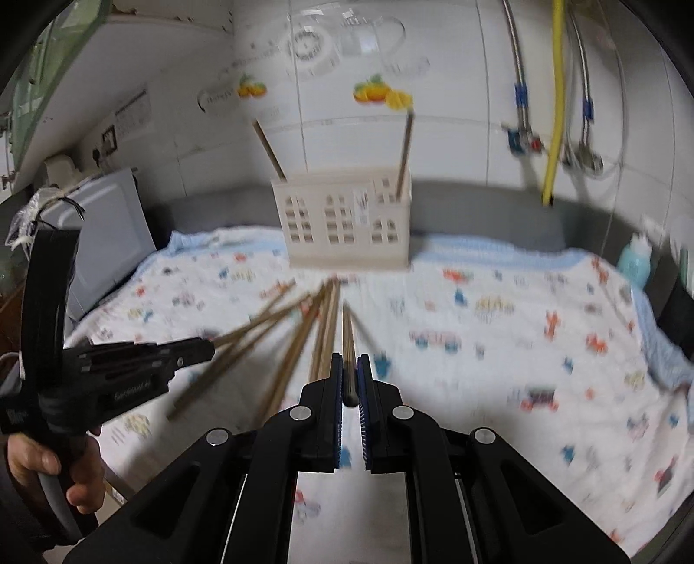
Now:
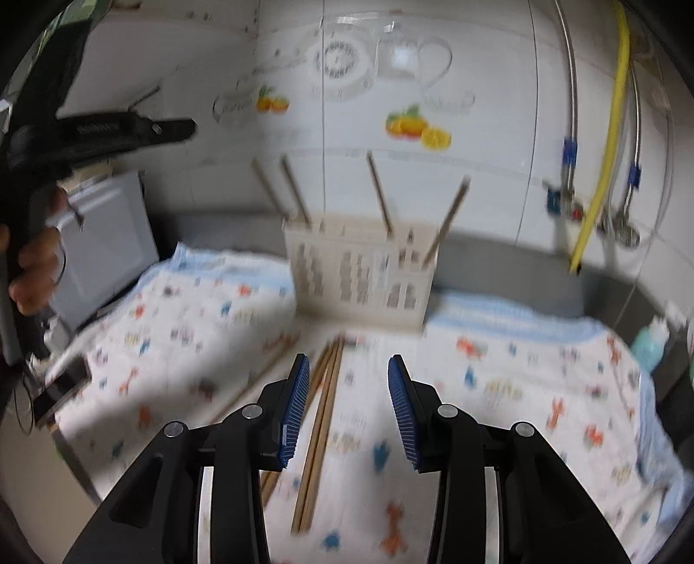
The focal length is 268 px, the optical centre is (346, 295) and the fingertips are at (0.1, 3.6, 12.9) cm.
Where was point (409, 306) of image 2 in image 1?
[392, 239]
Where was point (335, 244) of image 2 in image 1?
[318, 191]
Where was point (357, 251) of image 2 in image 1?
[337, 194]
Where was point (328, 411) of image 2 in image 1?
[330, 340]
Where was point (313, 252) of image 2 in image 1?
[299, 203]
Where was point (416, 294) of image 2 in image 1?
[397, 227]
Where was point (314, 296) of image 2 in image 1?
[305, 243]
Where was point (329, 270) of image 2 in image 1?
[315, 216]
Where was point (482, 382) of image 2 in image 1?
[473, 301]
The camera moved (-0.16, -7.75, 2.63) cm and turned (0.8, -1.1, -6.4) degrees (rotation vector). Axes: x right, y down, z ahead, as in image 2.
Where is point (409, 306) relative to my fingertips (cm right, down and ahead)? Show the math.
Same point in image 1: (392, 239)
Lens distortion: small
Without the rotation = (392, 239) rotated by (-0.8, 1.1, 6.4) degrees = (403, 248)
Disparity in y = 248 − 306 = -58 px
Pixels from centre = 248 − 295 = -47 px
Depth = (focal length × move down − pixels from centre × move ahead) / disparity = (268 × (-7.75) − (-47) × 2.63) / (-58) = (-2077 − (-123.61)) / (-58) = -1953.39 / (-58) = 33.7 cm
Right of the camera ≈ 8.1 cm
Down from the camera ≈ 1.4 cm
From the fingertips = (right, down, depth) − fingertips = (8.1, 1.4, 33.7) − (0.1, 3.6, 12.9) = (8.0, -2.2, 20.8) cm
Would the fingertips close on that exact spot? no
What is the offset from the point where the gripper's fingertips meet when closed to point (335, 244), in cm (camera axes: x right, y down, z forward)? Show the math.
Same point in image 1: (318, 191)
Lens distortion: too large to triangulate
Estimated depth ≈ 30.8 cm
Right of the camera = (x − centre x) × depth / focal length = (335 − 346) × 30.8 / 268 = -1.3 cm
Down from the camera = (y − centre y) × depth / focal length = (244 − 295) × 30.8 / 268 = -5.9 cm
From the fingertips = (right, down, depth) − fingertips = (-1.3, -5.9, 30.8) − (0.1, 3.6, 12.9) = (-1.4, -9.5, 17.9) cm
Would the fingertips close on that exact spot? no
